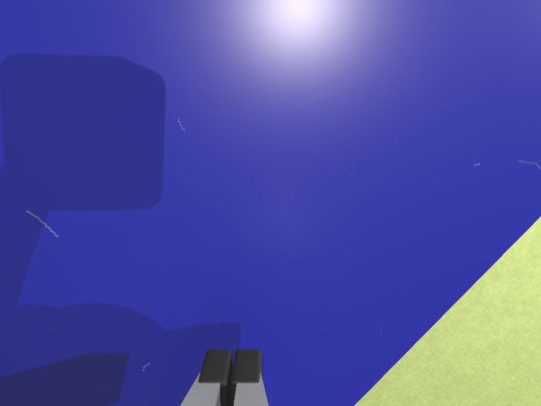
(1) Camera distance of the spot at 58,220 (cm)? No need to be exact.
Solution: That's 13 centimeters.
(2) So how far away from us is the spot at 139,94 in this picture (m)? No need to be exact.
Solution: The depth is 0.12 meters.
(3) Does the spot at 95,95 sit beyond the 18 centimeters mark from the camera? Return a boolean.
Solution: False
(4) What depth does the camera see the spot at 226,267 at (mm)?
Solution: About 140 millimeters from the camera.
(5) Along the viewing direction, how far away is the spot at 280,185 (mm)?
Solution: 133 millimeters, roughly.
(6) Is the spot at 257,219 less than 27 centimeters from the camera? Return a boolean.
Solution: True
